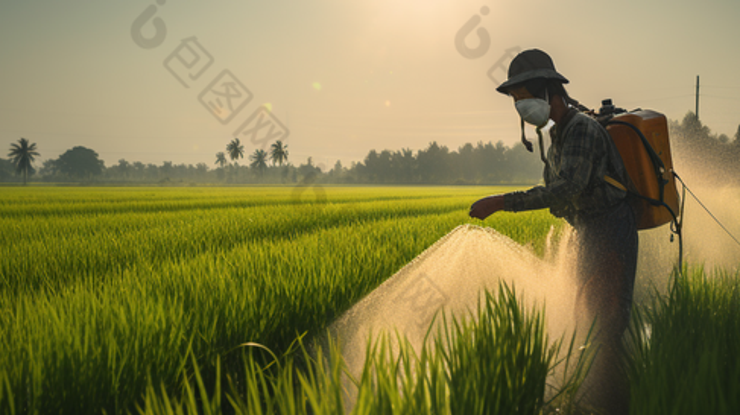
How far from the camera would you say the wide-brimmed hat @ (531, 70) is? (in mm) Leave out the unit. 2280
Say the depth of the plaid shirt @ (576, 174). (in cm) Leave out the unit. 222.9
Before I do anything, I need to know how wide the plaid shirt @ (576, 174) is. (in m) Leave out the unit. 0.473
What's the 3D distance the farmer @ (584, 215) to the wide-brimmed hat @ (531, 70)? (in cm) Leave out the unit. 64.8
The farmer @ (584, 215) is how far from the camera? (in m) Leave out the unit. 2.402
